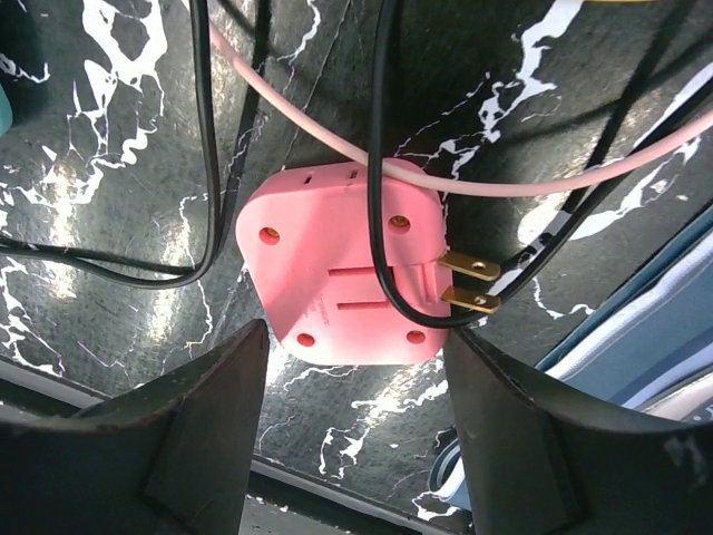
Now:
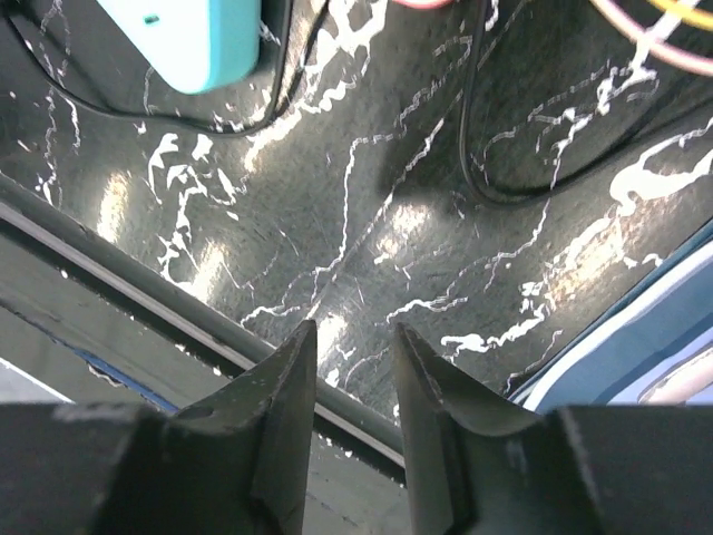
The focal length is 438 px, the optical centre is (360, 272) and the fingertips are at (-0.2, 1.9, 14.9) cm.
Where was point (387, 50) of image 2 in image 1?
[183, 78]
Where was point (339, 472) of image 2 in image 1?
[278, 524]
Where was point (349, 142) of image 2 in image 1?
[175, 202]
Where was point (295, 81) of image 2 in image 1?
[79, 132]
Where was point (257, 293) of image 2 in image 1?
[131, 371]
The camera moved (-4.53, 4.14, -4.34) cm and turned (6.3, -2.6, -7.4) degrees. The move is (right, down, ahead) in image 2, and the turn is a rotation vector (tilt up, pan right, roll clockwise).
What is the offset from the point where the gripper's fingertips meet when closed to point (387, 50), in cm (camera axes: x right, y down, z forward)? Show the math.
In image 1: (183, 78)
Lens distortion: small
With the camera's turn undone = (183, 78) rotated by (-6.3, 2.6, 7.4) degrees = (234, 117)
Shift in x = 234 - 387 = -153 px
Pixels from centre = 234 - 360 = -126 px
Depth = (focal length * move right - pixels from centre * move ahead) / shift = (438 * (-4.53) - (-126) * (-4.34)) / (-153) = (-1984.14 - 546.84) / (-153) = -2530.98 / (-153) = 16.5 cm
Right of the camera = (x - centre x) * depth / focal length = (387 - 360) * 16.5 / 438 = 1.0 cm
Down from the camera = (y - centre y) * depth / focal length = (50 - 272) * 16.5 / 438 = -8.4 cm
From the fingertips = (right, down, depth) - fingertips = (1.0, -8.4, 16.5) - (-0.2, 1.9, 14.9) = (1.2, -10.3, 1.6) cm
Would closing now pinch that exact spot? no
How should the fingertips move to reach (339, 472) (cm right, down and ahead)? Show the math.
In image 1: (278, 524)
Lens distortion: small
With the camera's turn undone = (278, 524) rotated by (-6.3, 2.6, 7.4) degrees = (256, 577)
Shift in y = 577 - 472 = 105 px
Pixels from centre = 577 - 272 = 305 px
Depth = (focal length * move down - pixels from centre * move ahead) / shift = (438 * 4.14 - 305 * (-4.34)) / 105 = (1813.32 - (-1323.7)) / 105 = 3137.02 / 105 = 29.9 cm
Right of the camera = (x - centre x) * depth / focal length = (339 - 360) * 29.9 / 438 = -1.4 cm
Down from the camera = (y - centre y) * depth / focal length = (472 - 272) * 29.9 / 438 = 13.7 cm
From the fingertips = (right, down, depth) - fingertips = (-1.4, 13.7, 29.9) - (-0.2, 1.9, 14.9) = (-1.2, 11.8, 15.0) cm
Would closing now pinch that exact spot? no
